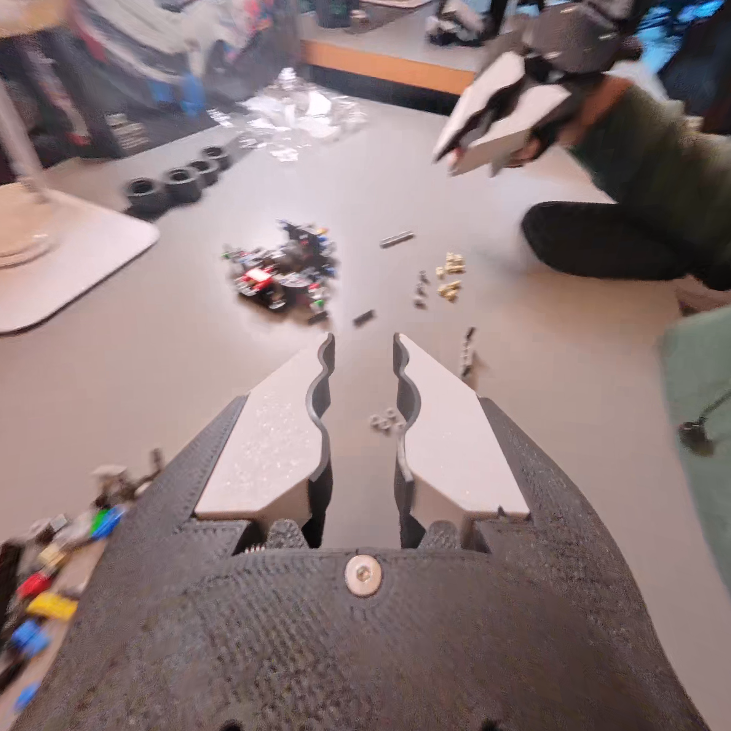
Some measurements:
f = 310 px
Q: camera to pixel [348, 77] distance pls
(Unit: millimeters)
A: 601 mm
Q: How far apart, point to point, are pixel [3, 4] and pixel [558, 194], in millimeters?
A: 576 mm
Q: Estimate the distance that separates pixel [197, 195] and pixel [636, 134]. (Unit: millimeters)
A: 473 mm
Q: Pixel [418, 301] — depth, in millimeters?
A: 295 mm
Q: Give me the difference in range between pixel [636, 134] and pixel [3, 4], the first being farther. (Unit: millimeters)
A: 76 mm
